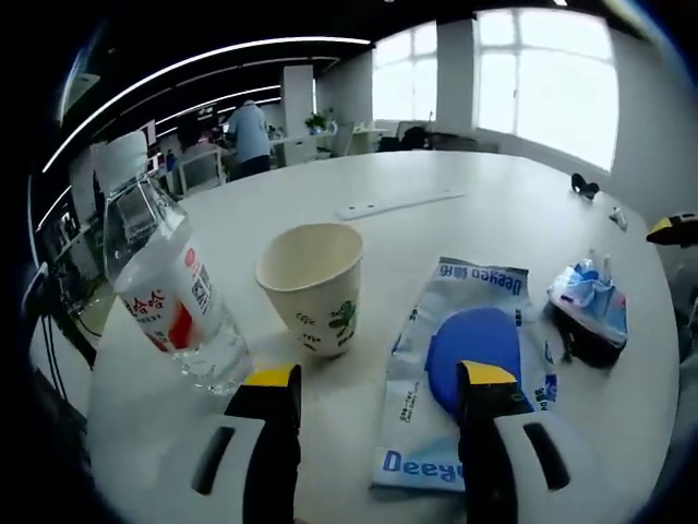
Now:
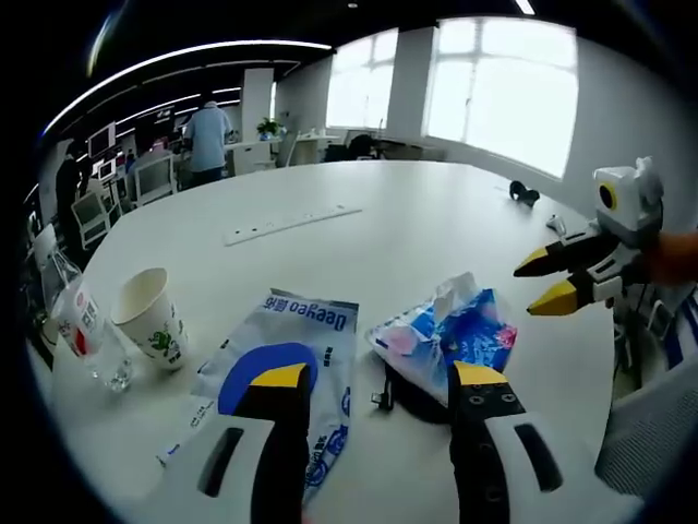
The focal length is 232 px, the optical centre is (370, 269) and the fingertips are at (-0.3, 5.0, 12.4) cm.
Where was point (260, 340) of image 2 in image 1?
[449, 307]
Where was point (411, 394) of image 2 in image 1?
[584, 343]
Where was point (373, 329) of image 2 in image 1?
[549, 289]
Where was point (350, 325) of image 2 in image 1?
[524, 290]
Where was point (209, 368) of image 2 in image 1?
[405, 344]
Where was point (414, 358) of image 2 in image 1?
[592, 308]
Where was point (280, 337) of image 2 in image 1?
[470, 304]
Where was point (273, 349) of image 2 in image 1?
[471, 315]
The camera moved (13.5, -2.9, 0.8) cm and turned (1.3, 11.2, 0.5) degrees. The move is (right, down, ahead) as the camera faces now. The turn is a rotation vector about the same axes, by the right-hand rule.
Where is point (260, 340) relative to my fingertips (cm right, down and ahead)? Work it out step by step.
In image 1: (449, 307)
Lens distortion: too large to triangulate
Estimated depth ≈ 19.2 cm
Right of the camera ≈ -10.3 cm
Down from the camera ≈ 6.6 cm
From the fingertips = (right, down, depth) - fingertips = (-10.3, 6.6, 19.2) - (-0.3, 5.0, 12.4) = (-10.0, 1.6, 6.8) cm
If I closed now, would that point be between the fingertips? no
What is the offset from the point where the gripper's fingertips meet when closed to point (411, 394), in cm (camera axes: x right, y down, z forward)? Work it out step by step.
In image 1: (584, 343)
Lens distortion: too large to triangulate
Estimated depth ≈ 16.4 cm
Right of the camera ≈ 3.3 cm
Down from the camera ≈ 10.0 cm
From the fingertips = (right, down, depth) - fingertips = (3.3, 10.0, 16.4) - (-0.3, 5.0, 12.4) = (3.6, 5.0, 4.0) cm
If I closed now, would that point be between the fingertips? no
